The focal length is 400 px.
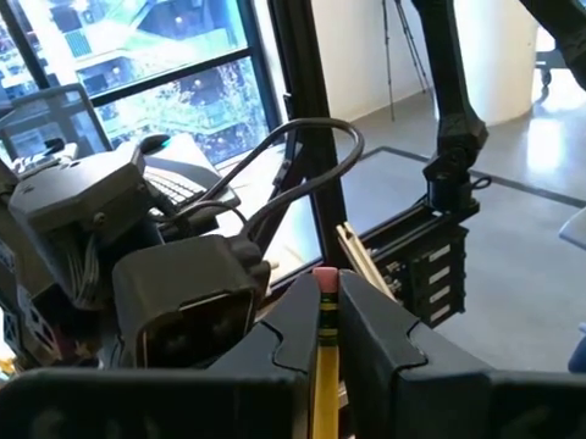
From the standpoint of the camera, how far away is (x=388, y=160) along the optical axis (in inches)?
105.70

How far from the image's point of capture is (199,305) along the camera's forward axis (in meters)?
0.15

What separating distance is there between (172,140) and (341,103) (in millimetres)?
2366

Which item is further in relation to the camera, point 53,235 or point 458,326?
point 458,326

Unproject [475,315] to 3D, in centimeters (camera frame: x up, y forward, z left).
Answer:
(-34.3, 143.3, -65.1)

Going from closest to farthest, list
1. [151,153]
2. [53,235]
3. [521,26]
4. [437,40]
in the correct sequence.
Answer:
[53,235], [437,40], [151,153], [521,26]

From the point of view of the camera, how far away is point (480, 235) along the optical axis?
179.6 centimetres

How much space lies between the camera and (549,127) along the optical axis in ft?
8.36

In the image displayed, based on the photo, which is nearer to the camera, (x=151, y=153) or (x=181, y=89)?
(x=151, y=153)

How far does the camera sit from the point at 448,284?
26.18 inches

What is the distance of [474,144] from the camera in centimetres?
57.8

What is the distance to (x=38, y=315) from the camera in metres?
0.23

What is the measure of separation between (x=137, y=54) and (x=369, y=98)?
1831 millimetres

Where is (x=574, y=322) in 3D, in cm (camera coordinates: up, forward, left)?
(-34.0, 132.5, -92.3)

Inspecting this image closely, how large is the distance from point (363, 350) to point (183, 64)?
3.00 metres

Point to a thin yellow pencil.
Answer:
(324, 354)

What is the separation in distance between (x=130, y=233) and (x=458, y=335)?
1.40 metres

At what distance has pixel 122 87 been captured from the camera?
8.618ft
